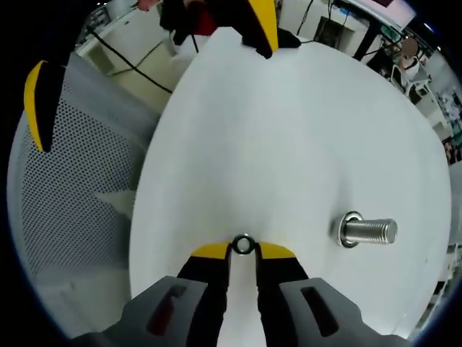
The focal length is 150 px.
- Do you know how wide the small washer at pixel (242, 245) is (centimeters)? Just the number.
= 1.8
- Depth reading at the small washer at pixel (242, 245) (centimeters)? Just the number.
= 11.9
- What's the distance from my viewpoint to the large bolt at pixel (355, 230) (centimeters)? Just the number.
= 9.1
